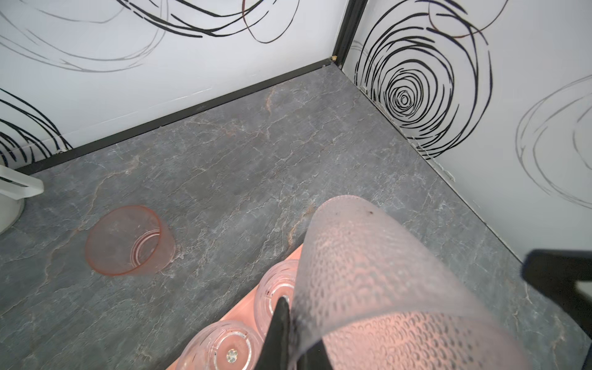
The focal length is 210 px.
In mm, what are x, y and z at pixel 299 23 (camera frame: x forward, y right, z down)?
(446, 11, -331)

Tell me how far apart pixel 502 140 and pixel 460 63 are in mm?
153

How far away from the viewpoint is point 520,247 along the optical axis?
1.412 feet

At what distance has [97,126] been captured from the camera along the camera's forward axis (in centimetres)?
36.6

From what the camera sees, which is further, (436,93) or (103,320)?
(436,93)

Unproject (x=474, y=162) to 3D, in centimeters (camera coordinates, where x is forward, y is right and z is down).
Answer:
(43.3, 37.7, -5.0)

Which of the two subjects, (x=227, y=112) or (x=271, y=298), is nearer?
(x=271, y=298)

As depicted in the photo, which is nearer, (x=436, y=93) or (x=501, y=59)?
(x=501, y=59)

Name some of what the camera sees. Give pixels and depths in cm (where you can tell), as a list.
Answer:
- table [288,144]: 41.4 cm
- pink tumbler [128,240]

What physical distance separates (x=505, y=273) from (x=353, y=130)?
0.370 metres

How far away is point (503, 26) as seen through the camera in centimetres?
32.2

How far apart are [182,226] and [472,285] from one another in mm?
487

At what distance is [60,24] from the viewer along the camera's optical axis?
10.25 inches

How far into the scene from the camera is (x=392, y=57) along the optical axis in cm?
47.9

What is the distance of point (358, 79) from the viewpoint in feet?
1.897

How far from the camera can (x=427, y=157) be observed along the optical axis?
512mm

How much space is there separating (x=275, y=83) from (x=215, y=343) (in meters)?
0.474

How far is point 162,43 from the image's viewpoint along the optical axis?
0.334 metres
